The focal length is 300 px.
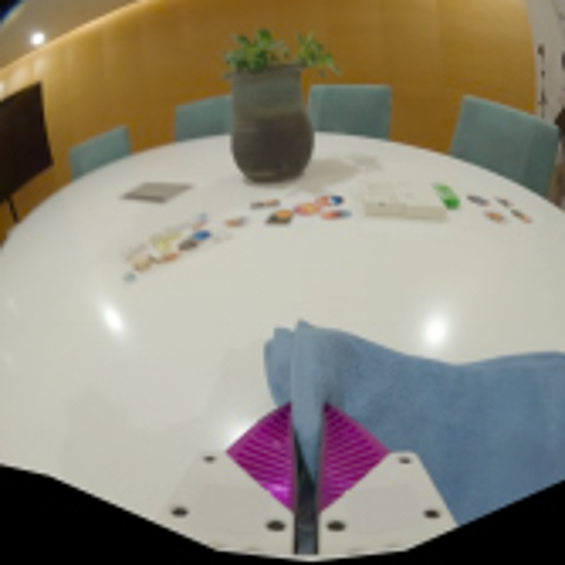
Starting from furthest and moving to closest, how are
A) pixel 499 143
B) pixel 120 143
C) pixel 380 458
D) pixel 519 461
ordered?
pixel 120 143, pixel 499 143, pixel 519 461, pixel 380 458

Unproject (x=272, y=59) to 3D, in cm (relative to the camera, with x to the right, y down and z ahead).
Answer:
(-3.6, -47.7, 49.7)

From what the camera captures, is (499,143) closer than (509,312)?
No

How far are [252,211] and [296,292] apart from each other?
265 mm

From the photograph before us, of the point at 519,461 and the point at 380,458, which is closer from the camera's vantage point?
the point at 380,458

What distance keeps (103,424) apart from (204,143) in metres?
1.351

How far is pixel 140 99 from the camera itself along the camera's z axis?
2.519 meters

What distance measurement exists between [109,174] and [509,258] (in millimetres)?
1624

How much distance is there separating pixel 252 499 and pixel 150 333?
30.9 cm

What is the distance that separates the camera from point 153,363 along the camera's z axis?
30.3 centimetres

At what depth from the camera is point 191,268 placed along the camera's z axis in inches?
17.26

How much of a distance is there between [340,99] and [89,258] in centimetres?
139.8

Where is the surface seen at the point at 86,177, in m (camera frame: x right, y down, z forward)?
(-1.260, -0.666, 1.467)

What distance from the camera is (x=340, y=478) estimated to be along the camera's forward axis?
0.088m

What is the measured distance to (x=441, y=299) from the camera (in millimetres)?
320

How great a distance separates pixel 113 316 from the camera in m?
0.378

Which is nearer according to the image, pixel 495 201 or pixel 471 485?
pixel 471 485

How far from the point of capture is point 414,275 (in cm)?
36.1

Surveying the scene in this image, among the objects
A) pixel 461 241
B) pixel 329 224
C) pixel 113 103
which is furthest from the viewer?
pixel 113 103

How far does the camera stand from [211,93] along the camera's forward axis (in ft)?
8.906

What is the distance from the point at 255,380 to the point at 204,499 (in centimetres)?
20.2

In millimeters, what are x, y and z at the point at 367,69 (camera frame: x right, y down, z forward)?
(680, -1886, 2011)

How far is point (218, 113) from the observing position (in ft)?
5.214
